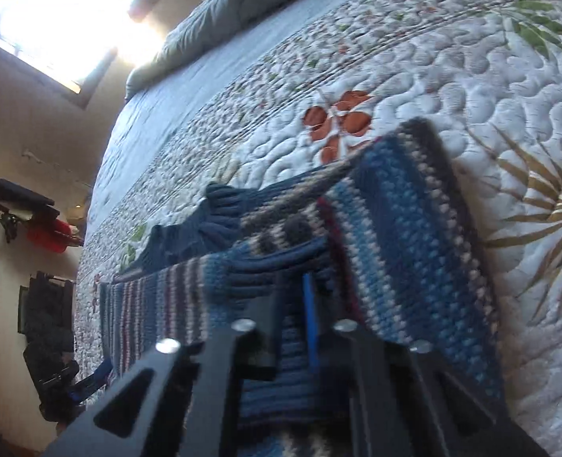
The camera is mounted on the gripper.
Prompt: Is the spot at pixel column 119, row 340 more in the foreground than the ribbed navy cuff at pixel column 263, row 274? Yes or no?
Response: No

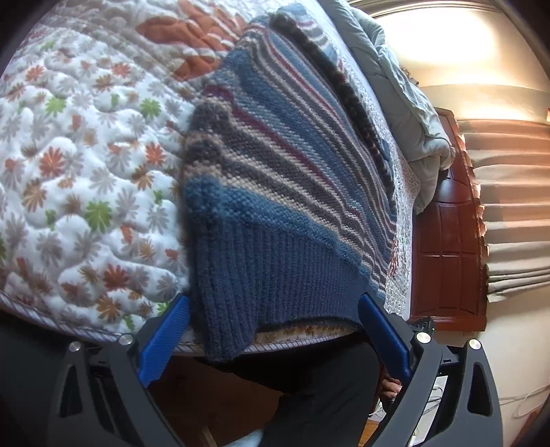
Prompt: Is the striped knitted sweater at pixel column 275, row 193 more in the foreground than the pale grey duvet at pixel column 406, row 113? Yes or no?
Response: Yes

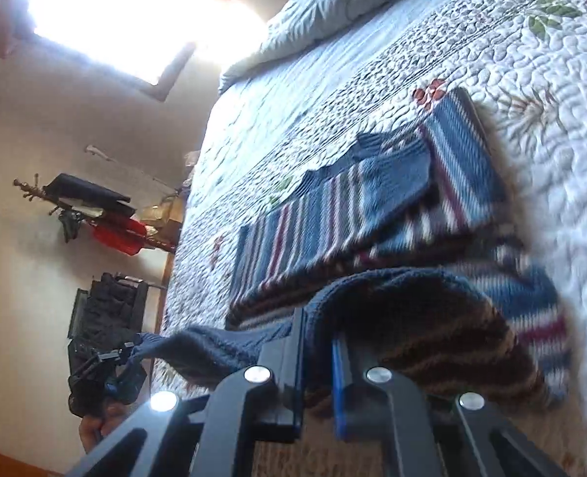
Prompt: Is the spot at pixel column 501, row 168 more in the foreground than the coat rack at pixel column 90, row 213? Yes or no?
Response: Yes

